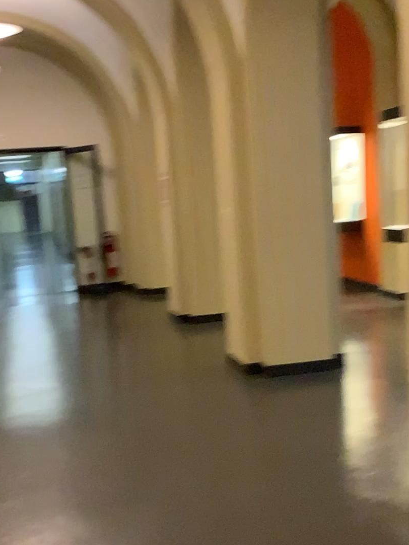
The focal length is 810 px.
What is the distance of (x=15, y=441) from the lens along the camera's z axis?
4.76 meters

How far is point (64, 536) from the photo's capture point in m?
3.40

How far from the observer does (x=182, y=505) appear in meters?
3.65

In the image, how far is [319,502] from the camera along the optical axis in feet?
11.8

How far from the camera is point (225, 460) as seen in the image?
4229mm
